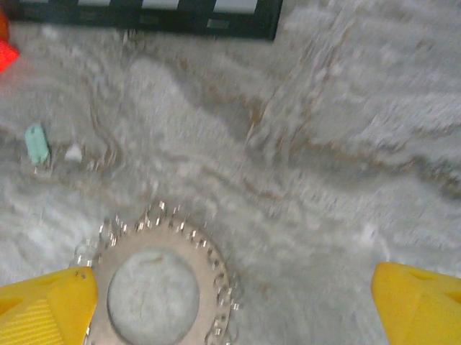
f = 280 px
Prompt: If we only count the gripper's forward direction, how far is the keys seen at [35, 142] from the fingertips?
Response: 22cm

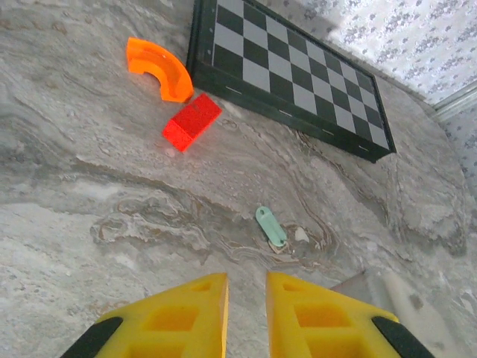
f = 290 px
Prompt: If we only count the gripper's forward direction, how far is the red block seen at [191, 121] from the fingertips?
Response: 22cm

